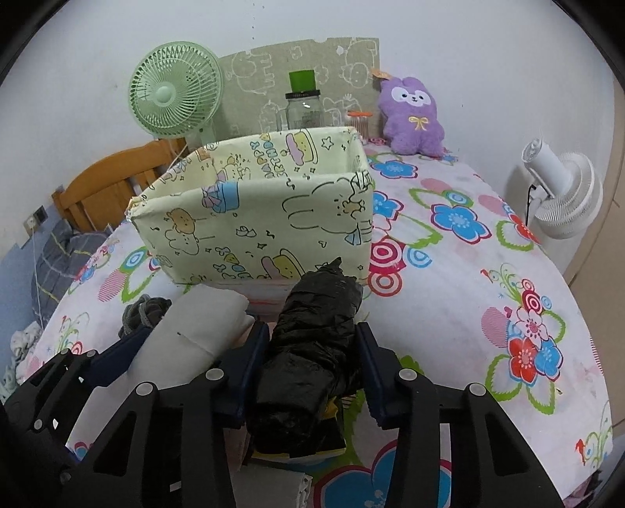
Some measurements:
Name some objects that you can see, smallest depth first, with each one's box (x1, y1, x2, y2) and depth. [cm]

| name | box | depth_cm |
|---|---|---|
| white cloth bundle | [74, 285, 254, 445] | 11.4 |
| purple plush toy | [378, 77, 445, 157] | 39.8 |
| glass jar | [286, 89, 324, 129] | 40.3 |

